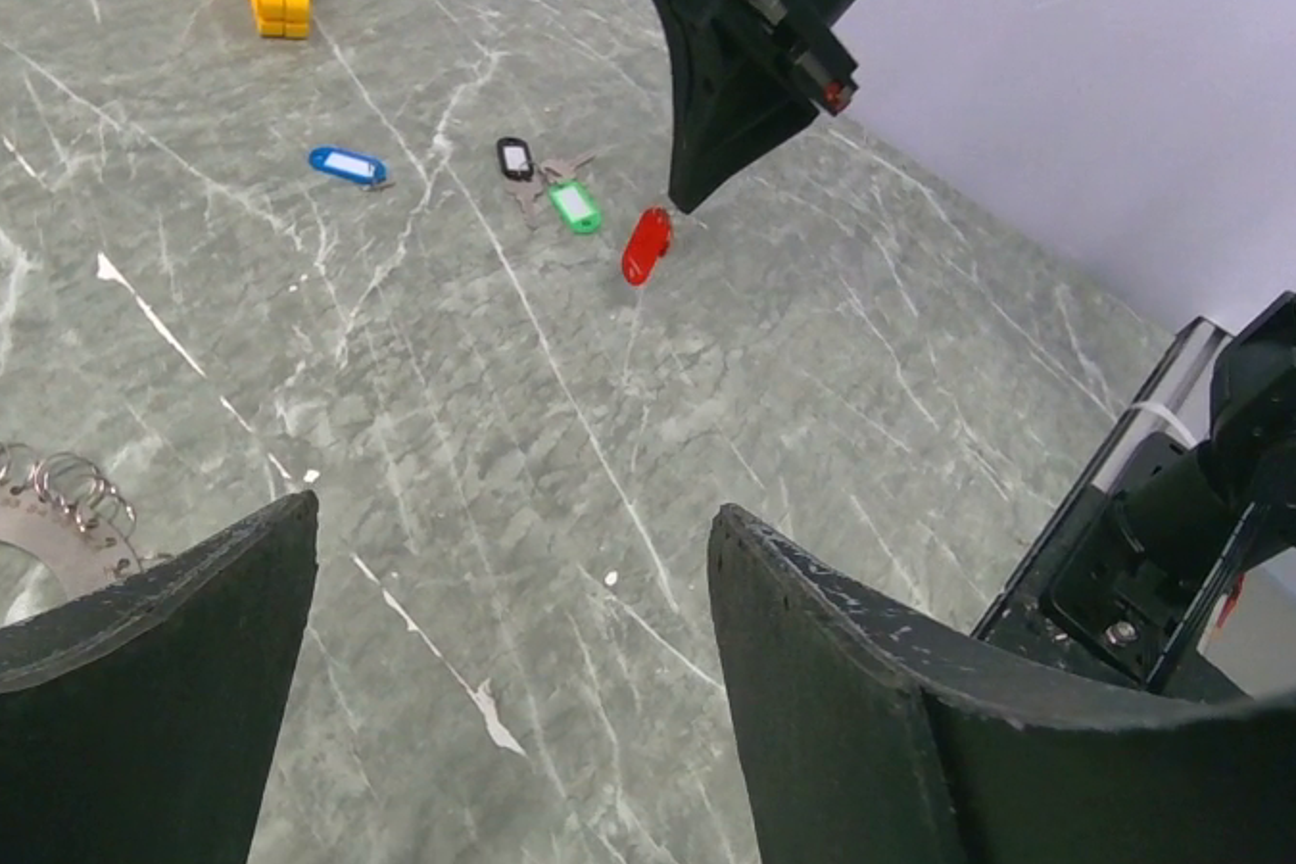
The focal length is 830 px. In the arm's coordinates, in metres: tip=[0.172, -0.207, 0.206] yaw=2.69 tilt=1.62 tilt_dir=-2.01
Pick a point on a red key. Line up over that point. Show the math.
Red key: pixel (651, 235)
Where the gripper would land: (391, 827)
Offset right in the image: about 0.098 m
Offset up in the image: about 0.299 m
Image right, in the arm's axes = (cos(yaw), sin(yaw)) = (cos(2.69), sin(2.69)) = (-0.900, 0.436)
Image up, in the arm's axes = (-sin(yaw), cos(yaw)) = (-0.436, -0.900)
Move = offset right * image right + offset up * image up = 0.098 * (-0.900, 0.436) + 0.299 * (-0.436, -0.900) = (-0.219, -0.226) m
Goal = tip + move = (0.172, -0.207) + (-0.219, -0.226) = (-0.047, -0.433) m
Distance to move = sqrt((-0.219)^2 + (-0.226)^2) = 0.315 m
Already lined up (within 0.02 m)? 0.315 >= 0.02, so no
